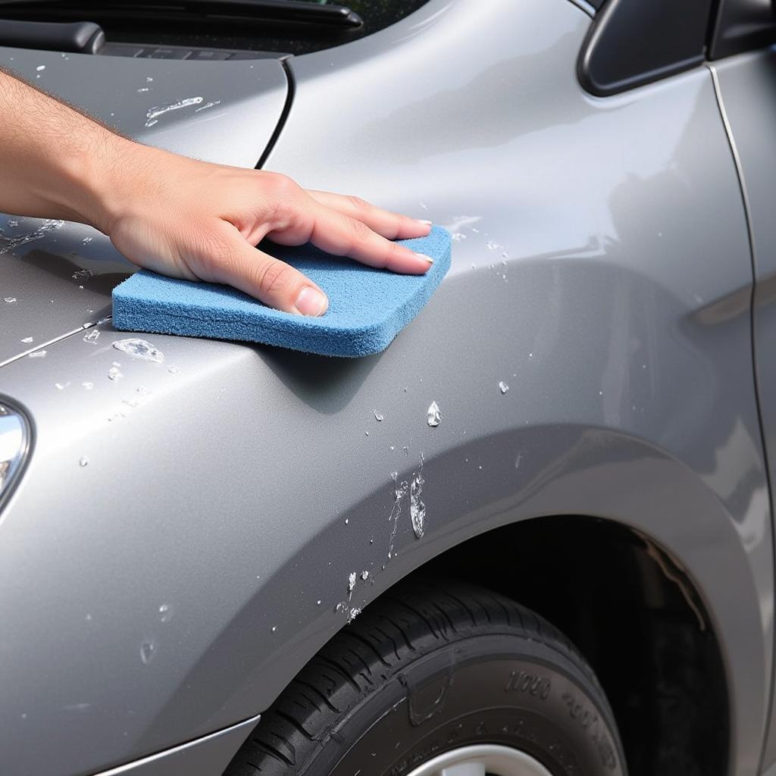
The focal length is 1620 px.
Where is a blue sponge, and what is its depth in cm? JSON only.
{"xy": [257, 322], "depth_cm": 83.2}
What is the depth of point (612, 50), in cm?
105.1
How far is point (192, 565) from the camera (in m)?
0.796
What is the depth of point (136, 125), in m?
0.984
